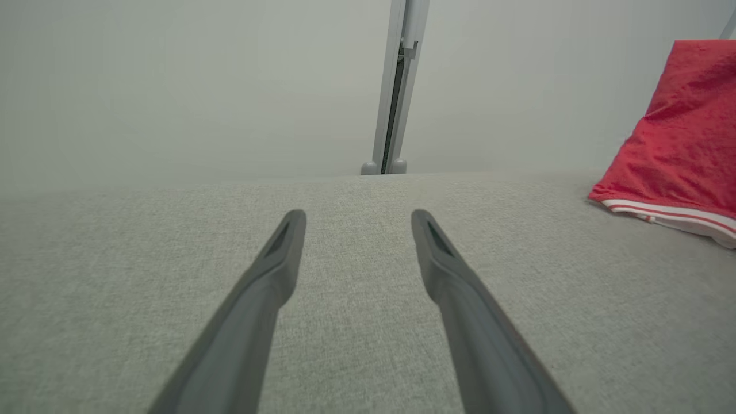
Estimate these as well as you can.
From pixel [100, 129], how far is the upright grey metal post near [397, 87] in inches? Round it. 23 inches
How far back from the lens is pixel [242, 46] in inches? Round it. 19 inches
Depth check: is pixel [578, 172] in front of pixel [309, 90] from the camera's point of view? Answer yes or no. yes
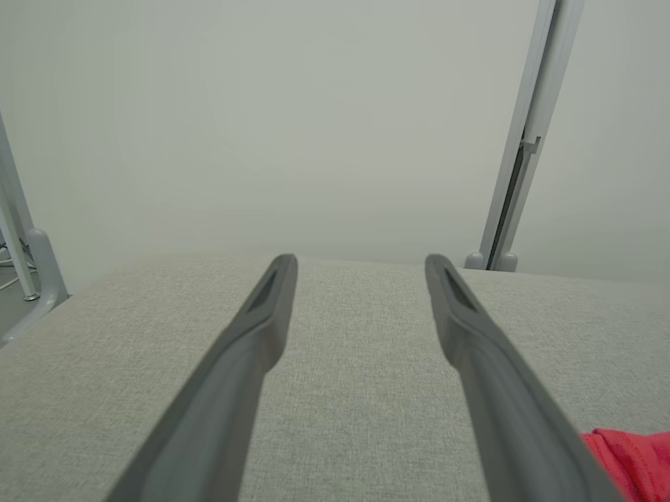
From pixel [226, 56], how far is pixel [627, 296] in inches? Round it. 29 inches
How far back from the lens is pixel [627, 296] in inches? Round it. 15 inches
Depth check: is pixel [209, 166] in front of pixel [226, 56] from the camera's point of view? Answer yes or no. no
